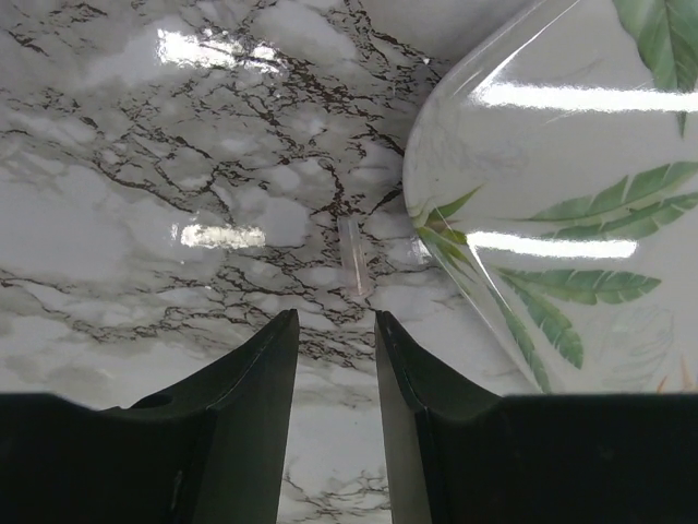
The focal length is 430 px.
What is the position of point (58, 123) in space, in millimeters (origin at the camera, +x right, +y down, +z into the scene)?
(-105, -51, 151)

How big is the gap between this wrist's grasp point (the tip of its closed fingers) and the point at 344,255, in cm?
3.8

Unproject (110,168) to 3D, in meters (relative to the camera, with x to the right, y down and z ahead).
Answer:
(-0.090, -0.037, 0.158)

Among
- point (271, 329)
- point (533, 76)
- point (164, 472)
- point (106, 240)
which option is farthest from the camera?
point (106, 240)

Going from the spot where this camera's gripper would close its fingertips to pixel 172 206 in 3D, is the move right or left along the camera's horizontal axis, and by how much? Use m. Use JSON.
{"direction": "left", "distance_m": 0.064}

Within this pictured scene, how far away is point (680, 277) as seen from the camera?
187mm

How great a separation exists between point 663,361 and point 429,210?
14.9 centimetres

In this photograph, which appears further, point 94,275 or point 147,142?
point 94,275

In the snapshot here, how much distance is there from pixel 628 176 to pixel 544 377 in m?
0.098

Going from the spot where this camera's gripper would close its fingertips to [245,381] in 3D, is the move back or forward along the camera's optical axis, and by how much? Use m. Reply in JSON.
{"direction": "back", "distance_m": 0.063}

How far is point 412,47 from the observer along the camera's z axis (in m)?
0.147

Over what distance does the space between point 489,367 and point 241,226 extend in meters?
0.135

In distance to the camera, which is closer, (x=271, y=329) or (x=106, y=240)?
(x=271, y=329)

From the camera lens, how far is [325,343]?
0.197 m

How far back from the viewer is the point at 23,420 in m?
0.034

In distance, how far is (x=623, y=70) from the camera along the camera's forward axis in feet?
0.490

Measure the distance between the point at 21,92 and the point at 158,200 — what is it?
0.055 meters

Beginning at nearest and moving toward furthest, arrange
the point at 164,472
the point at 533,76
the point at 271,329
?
the point at 164,472, the point at 271,329, the point at 533,76

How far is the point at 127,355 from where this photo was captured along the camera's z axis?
194 mm

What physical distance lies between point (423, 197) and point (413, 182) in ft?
0.033

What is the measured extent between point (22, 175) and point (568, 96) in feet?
0.665

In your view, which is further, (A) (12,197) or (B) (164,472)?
(A) (12,197)

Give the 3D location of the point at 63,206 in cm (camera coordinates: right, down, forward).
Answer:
(-11.1, -2.3, 16.3)

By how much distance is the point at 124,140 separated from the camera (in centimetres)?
15.4

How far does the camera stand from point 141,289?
0.180 meters

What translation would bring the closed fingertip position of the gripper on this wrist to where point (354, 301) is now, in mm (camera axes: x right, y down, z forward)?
(8, -3, 40)

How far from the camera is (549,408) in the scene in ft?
0.112
